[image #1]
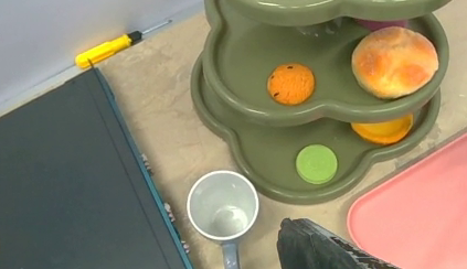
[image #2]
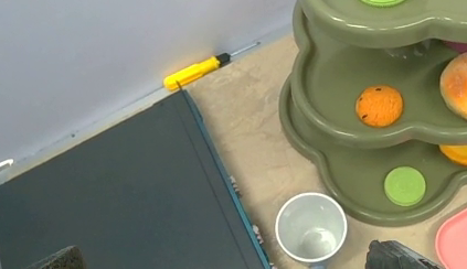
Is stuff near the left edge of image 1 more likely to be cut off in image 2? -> no
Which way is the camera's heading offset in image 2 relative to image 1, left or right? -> left
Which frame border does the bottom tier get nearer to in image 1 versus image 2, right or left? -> left
